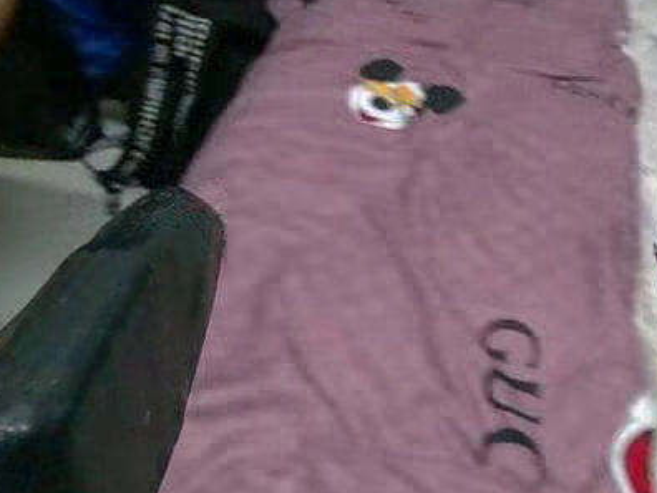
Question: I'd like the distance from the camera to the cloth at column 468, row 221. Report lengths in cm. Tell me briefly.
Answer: The cloth at column 468, row 221 has a depth from the camera of 60.1 centimeters.

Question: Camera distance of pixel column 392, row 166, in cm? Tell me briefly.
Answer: The depth of pixel column 392, row 166 is 66.4 centimeters.

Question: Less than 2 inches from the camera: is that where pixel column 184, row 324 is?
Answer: no

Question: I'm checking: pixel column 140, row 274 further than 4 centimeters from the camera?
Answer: yes

